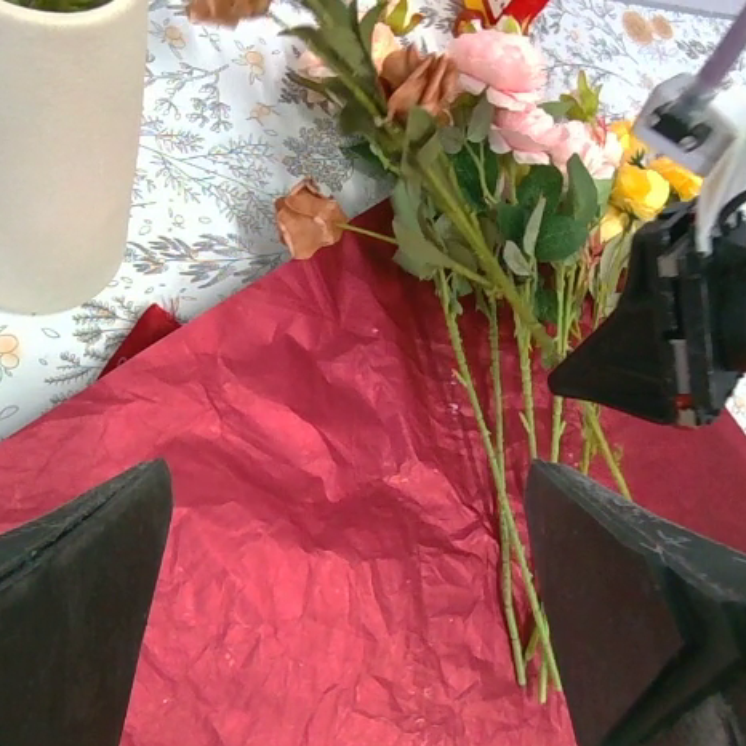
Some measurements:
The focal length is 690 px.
Aligning the TCP with the smooth cream tapered vase at x=28, y=76 requires a shift to the left.
From the end effector fingertips to the paper at x=324, y=660 it is 282 mm.
From the lens, the smooth cream tapered vase at x=28, y=76 is about 223 mm away.
